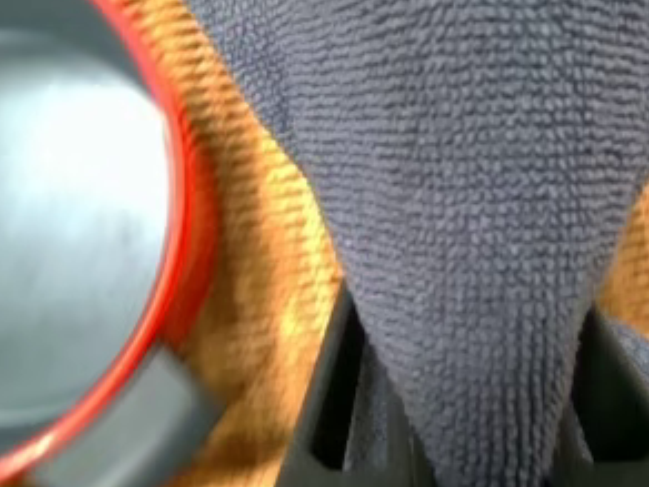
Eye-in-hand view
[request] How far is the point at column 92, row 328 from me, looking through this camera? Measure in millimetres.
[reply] The camera is 237 millimeters from the point at column 92, row 328.
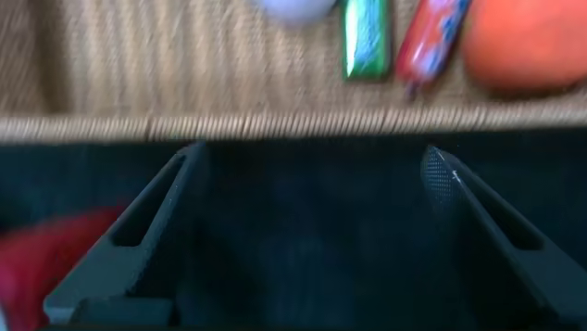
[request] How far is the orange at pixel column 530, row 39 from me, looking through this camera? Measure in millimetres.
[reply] The camera is 148 millimeters from the orange at pixel column 530, row 39.
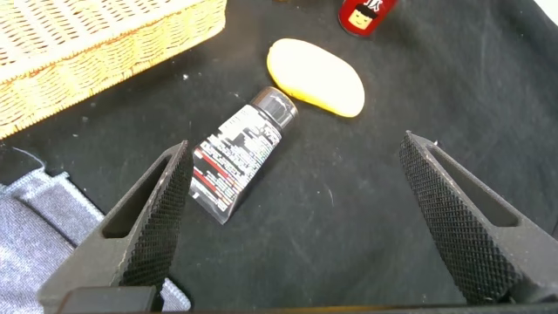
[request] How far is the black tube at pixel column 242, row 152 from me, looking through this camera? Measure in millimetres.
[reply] The camera is 262 millimeters from the black tube at pixel column 242, row 152.
